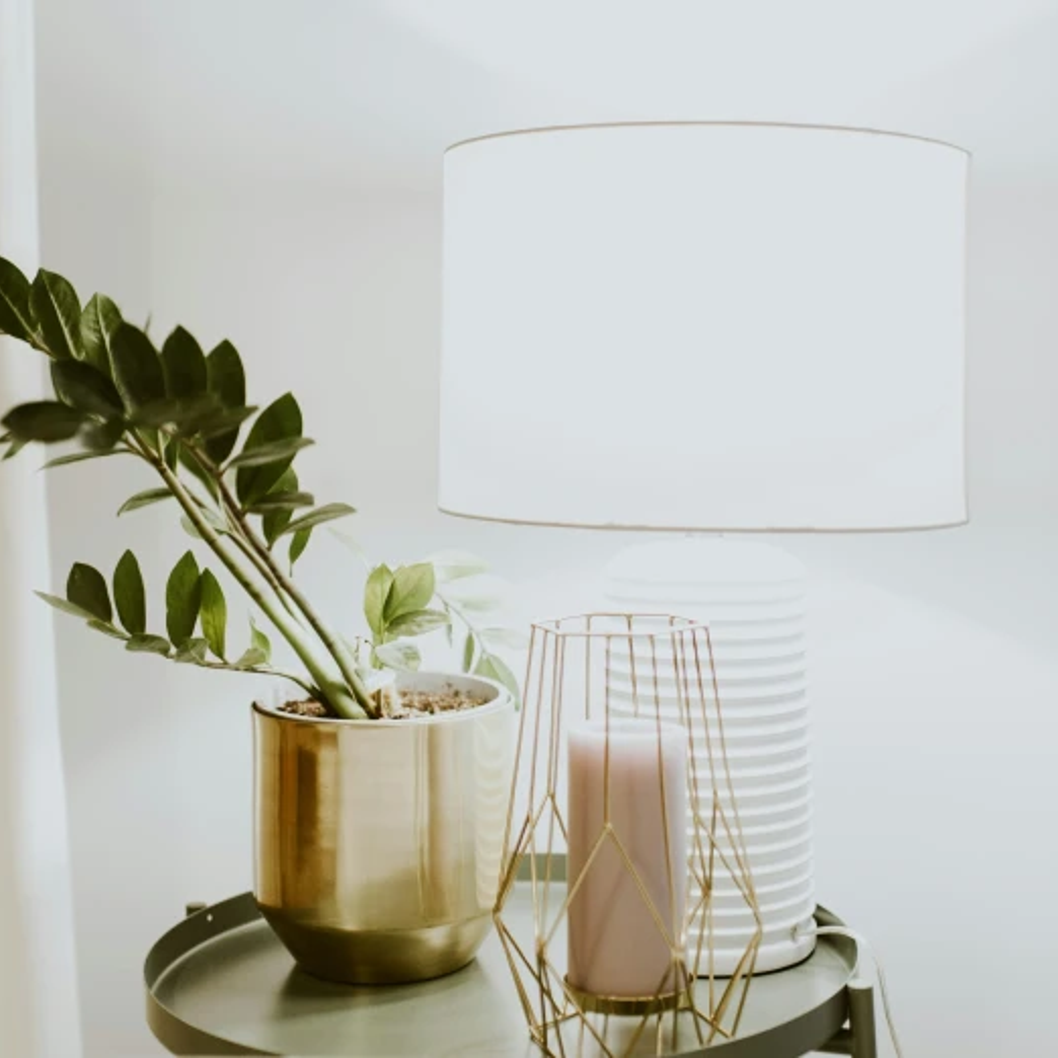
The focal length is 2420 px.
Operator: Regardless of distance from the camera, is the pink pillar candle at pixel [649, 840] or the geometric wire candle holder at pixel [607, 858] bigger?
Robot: geometric wire candle holder
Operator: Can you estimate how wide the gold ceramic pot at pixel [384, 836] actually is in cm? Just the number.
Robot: 16
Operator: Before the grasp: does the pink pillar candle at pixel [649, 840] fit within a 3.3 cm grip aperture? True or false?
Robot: false
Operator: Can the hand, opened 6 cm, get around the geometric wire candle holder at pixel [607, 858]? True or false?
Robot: false
